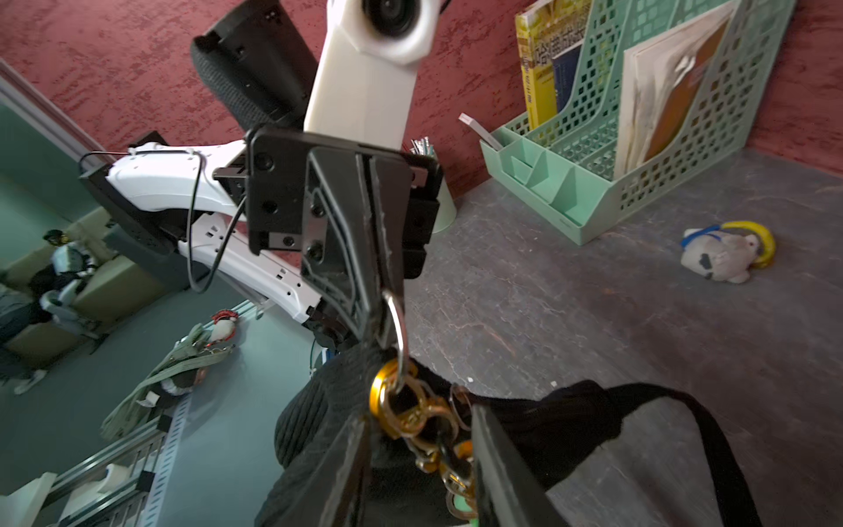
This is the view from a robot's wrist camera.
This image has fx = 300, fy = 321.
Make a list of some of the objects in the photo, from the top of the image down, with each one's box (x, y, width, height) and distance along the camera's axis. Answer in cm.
1. yellow book: [515, 0, 76, 130]; 56.4 cm
2. green plastic desk organizer: [480, 0, 316, 245]; 55.8 cm
3. brown paper notebook: [643, 20, 86, 142]; 40.9 cm
4. dark blue book: [552, 40, 31, 72]; 59.5 cm
5. small white plush toy: [681, 222, 94, 62]; 37.3 cm
6. small white plush toy: [209, 310, 30, 34]; 73.7 cm

